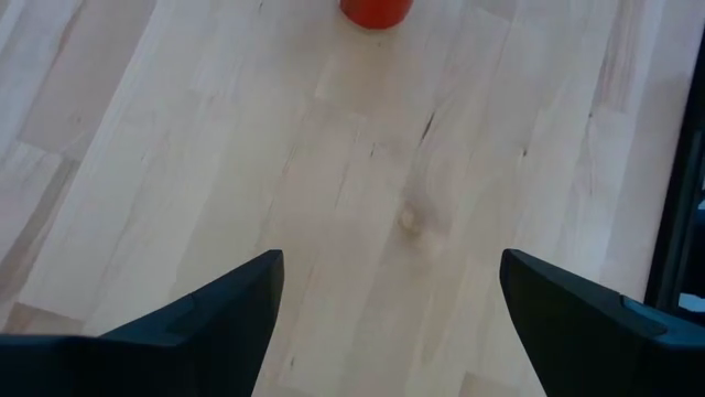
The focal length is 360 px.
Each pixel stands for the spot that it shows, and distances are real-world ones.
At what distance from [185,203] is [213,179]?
0.027 metres

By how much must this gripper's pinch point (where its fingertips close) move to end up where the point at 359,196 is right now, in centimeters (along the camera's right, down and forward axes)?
(-0.7, -2.3, 17.6)

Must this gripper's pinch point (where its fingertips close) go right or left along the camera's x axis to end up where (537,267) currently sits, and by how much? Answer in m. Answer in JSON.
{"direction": "right", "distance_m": 0.036}

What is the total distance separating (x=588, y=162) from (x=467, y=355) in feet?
0.654

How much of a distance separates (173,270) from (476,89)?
284 mm

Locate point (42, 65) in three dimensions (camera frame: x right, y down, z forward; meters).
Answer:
(-0.234, -0.102, 0.264)

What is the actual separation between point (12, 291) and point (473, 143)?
0.362m

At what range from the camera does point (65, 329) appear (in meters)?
0.249

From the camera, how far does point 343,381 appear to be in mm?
270

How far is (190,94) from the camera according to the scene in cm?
27.5

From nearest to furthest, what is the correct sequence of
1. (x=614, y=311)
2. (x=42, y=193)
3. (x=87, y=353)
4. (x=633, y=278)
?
(x=87, y=353) → (x=614, y=311) → (x=42, y=193) → (x=633, y=278)

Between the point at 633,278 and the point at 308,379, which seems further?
the point at 633,278

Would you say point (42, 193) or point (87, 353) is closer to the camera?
point (87, 353)

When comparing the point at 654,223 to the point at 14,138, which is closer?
the point at 14,138

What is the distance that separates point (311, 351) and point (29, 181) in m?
0.240

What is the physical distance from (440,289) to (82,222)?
27.5 cm

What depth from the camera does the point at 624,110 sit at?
324mm

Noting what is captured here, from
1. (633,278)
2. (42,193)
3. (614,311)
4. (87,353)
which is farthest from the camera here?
(633,278)

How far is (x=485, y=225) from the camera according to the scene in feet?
0.972

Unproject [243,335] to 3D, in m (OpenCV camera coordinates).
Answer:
(-0.025, 0.030, 0.079)

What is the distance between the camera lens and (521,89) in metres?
0.312

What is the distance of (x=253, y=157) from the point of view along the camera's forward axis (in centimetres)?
27.7

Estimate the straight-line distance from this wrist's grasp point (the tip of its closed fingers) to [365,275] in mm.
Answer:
175

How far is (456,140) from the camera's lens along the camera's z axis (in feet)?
0.984

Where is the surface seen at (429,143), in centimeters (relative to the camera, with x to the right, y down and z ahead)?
(6.1, -4.8, 29.7)

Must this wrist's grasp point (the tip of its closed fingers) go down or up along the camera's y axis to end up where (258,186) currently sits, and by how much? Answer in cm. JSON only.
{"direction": "up", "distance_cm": 3.1}

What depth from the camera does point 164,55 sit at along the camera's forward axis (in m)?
0.276
